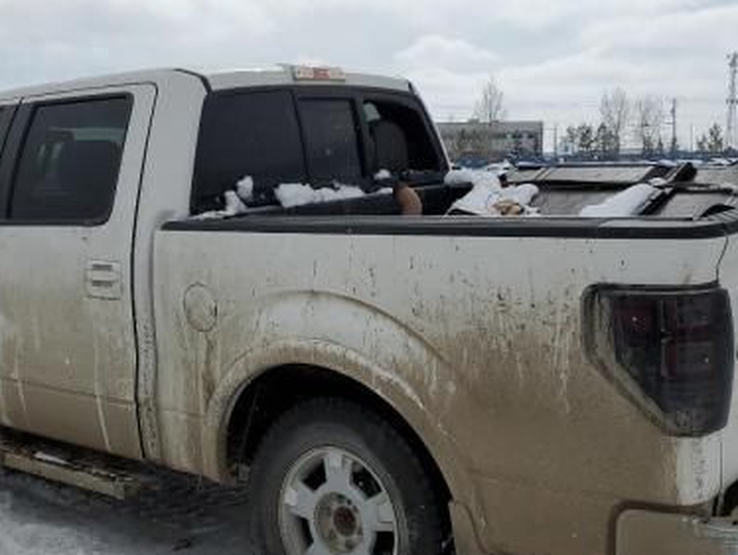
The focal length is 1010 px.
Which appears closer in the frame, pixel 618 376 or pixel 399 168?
pixel 618 376

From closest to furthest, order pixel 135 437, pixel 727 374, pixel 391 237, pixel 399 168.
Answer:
pixel 727 374, pixel 391 237, pixel 135 437, pixel 399 168

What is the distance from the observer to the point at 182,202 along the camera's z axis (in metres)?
3.86

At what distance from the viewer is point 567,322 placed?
2.76m

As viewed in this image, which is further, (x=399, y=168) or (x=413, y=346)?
(x=399, y=168)

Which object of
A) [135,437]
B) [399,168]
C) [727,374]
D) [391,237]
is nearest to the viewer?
[727,374]

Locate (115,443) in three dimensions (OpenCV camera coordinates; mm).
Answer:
(-1032, 674, 4083)

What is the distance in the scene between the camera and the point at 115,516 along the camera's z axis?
15.4ft

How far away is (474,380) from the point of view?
297cm

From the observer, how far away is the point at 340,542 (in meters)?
3.44

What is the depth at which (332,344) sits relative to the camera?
3281 millimetres

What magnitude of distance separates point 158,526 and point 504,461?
2227 mm

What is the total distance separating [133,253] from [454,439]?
152 cm

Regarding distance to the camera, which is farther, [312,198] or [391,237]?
[312,198]

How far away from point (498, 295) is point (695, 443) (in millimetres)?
669

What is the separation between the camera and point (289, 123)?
4426 mm

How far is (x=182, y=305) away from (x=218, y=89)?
92 centimetres

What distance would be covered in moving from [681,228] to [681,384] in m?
0.40

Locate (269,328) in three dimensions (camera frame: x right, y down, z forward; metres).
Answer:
(-0.34, 0.18, 3.45)

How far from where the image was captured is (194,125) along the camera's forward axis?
13.0 ft

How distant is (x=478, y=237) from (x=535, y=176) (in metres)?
1.96

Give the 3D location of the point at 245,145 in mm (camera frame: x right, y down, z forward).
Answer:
(-506, -541, 4187)

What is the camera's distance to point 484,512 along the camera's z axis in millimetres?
3026
